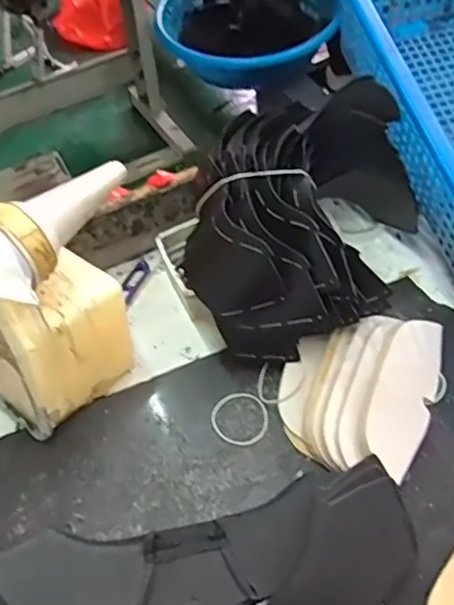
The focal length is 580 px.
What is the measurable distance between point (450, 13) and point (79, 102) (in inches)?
61.59

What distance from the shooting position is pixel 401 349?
53.4 centimetres

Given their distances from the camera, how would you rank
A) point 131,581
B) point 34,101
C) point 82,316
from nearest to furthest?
point 131,581 → point 82,316 → point 34,101

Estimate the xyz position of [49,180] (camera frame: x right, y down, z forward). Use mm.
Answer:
(-560, -385, 1881)

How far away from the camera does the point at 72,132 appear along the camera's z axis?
2090mm

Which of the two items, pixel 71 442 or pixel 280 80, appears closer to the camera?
pixel 71 442

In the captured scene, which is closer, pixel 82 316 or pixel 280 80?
pixel 82 316

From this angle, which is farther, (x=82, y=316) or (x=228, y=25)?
(x=228, y=25)

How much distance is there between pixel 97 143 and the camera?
2.117 meters

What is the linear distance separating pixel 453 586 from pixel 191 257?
1.145 ft

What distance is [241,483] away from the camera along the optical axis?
505 mm

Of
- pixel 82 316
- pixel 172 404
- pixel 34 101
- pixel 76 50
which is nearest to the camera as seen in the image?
pixel 82 316

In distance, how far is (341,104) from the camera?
600mm

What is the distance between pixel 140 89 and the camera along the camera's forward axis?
81.48 inches

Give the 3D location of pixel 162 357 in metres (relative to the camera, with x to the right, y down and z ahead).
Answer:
(-0.067, 0.059, 0.614)

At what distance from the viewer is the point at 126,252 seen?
68.7cm

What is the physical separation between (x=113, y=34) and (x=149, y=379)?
227.4 centimetres

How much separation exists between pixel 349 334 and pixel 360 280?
6.1 centimetres

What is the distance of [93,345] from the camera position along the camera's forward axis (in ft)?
1.758

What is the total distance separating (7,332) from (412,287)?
0.402 metres

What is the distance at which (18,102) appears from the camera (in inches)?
77.02

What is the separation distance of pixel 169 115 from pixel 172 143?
15.9 centimetres

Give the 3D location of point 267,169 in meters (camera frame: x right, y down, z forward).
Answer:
(0.038, -0.125, 0.554)
